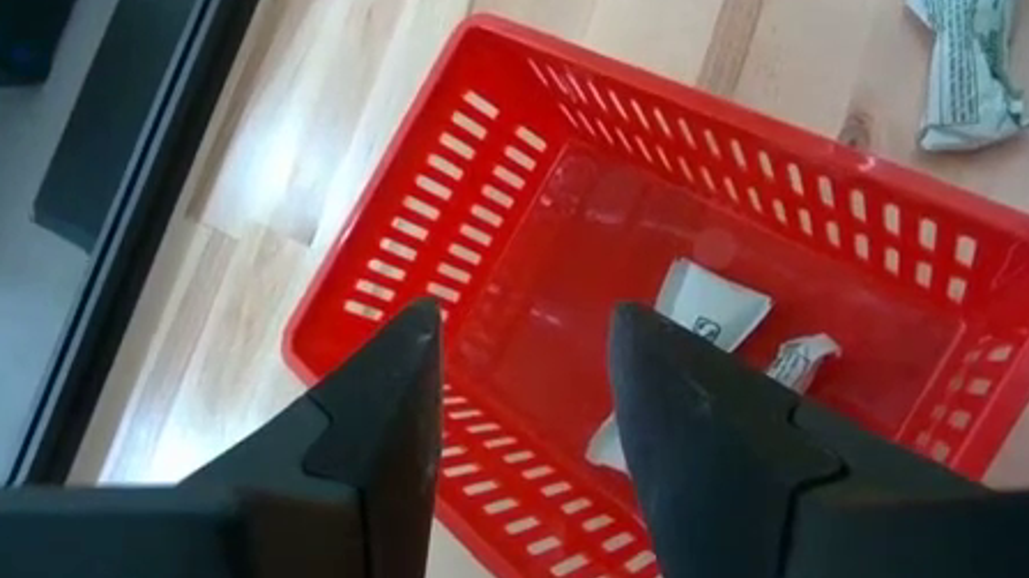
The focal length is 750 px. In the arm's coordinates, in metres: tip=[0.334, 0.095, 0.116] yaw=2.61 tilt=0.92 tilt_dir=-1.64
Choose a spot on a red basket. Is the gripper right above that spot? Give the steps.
Red basket: at (477, 219)
Spot straight below the gripper: (713, 430)
Error right in the image ≈ -0.058 m
Error up in the image ≈ 0.066 m
Image right, in the arm's axes = (cos(yaw), sin(yaw)) = (cos(2.61), sin(2.61)) = (-0.862, 0.507)
Image up, in the arm's axes = (-sin(yaw), cos(yaw)) = (-0.507, -0.862)
Move = error right × image right + error up × image up = -0.058 × (-0.862, 0.507) + 0.066 × (-0.507, -0.862) = (0.017, -0.086) m
Target = tip + move = (0.334, 0.095) + (0.017, -0.086) = (0.351, 0.009) m
Distance to move = √(0.017² + (-0.086)²) = 0.088 m
Lined up (within 0.02 m)? 0.088 ≥ 0.02, so no
